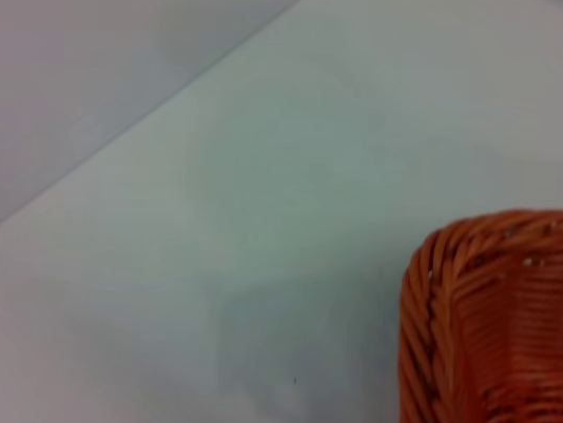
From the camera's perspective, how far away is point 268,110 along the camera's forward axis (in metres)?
0.377

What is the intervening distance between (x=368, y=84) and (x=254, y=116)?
71 mm

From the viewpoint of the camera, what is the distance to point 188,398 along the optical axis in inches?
10.70

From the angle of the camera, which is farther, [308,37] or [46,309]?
[308,37]

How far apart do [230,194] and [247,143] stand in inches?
1.47

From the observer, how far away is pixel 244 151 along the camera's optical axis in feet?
1.174

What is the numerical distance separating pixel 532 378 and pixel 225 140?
198 millimetres

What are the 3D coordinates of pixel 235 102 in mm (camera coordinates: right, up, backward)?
(-27, 65, -382)

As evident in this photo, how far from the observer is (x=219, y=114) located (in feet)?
1.238

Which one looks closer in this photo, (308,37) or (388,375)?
(388,375)

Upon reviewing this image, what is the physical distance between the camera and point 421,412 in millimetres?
185

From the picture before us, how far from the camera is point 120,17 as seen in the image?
320 millimetres

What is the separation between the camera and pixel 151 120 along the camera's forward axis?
1.234 ft

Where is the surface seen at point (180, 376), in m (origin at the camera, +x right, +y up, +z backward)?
(-0.044, -0.072, -0.278)

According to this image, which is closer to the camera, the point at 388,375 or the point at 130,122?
the point at 388,375

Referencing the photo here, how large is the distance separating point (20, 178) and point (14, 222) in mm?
24

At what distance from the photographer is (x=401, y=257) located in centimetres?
31.1

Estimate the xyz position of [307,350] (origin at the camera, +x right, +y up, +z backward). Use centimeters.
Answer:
(1.1, -6.1, -28.3)

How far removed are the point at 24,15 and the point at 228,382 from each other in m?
0.181

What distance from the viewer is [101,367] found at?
28.2cm

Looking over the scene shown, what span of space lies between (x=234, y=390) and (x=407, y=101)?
0.645 feet
